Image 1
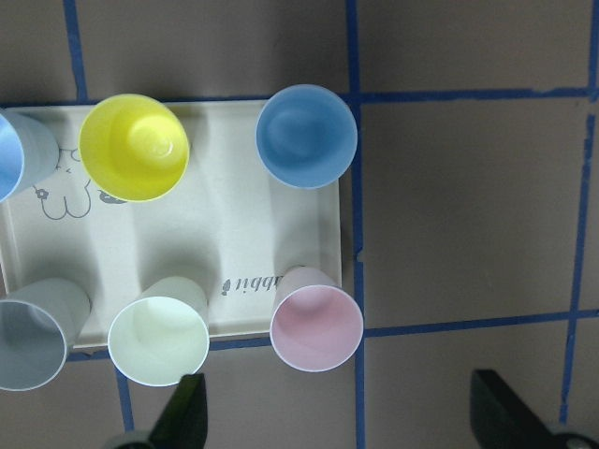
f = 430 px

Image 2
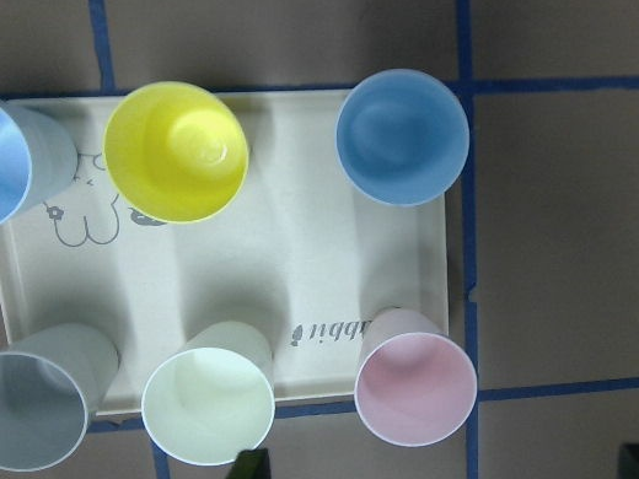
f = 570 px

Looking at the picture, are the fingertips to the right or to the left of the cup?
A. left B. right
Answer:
B
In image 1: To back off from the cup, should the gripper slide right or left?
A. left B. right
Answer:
B
